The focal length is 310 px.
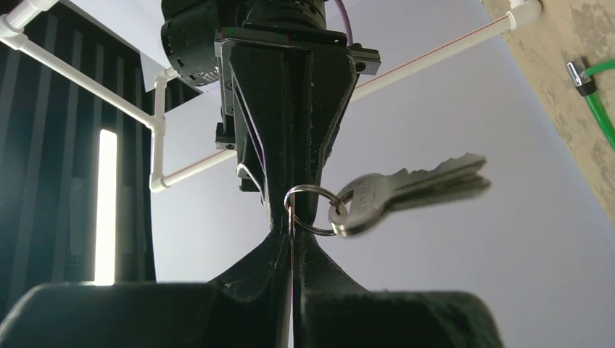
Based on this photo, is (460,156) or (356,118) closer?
(460,156)

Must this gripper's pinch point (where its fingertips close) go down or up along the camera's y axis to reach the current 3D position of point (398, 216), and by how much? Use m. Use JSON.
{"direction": "down", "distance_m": 0.077}

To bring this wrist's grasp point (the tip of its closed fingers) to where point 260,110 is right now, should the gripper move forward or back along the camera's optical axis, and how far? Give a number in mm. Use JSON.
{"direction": "back", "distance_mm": 30}

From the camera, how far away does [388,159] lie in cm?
83.4

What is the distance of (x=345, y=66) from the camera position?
136 mm

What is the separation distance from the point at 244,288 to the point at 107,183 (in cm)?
255.9

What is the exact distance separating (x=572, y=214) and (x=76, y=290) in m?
0.841

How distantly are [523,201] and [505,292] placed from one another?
20.4 centimetres

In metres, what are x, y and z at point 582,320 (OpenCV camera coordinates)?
(0.531, 0.283, 0.606)

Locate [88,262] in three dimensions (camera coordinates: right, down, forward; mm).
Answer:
(-1421, 546, 1953)

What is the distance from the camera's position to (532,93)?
2.366 feet

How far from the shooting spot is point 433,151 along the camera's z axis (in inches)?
31.14

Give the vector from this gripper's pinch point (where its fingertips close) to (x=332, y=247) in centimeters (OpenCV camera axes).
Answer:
(6.3, 16.8, 69.8)

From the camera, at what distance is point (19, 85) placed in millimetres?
2094

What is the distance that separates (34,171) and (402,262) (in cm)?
233.5

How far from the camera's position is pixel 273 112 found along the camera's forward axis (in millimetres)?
118

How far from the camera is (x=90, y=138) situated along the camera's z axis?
2272 mm

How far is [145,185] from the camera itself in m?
2.407

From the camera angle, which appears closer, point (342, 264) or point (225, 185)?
point (342, 264)

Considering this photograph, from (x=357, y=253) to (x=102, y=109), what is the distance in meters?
2.491

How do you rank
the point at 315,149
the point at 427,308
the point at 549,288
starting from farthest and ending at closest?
the point at 549,288 > the point at 315,149 > the point at 427,308

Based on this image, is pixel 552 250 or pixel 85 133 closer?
pixel 552 250

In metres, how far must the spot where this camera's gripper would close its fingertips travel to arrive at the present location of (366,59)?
0.088

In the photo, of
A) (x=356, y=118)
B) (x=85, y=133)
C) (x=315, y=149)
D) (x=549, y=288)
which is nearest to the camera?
(x=315, y=149)

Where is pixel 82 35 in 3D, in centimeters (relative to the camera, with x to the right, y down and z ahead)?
(-191.2, -117.6, 256.0)

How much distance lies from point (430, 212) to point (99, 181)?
2220 mm

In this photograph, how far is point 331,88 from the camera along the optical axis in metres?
0.129
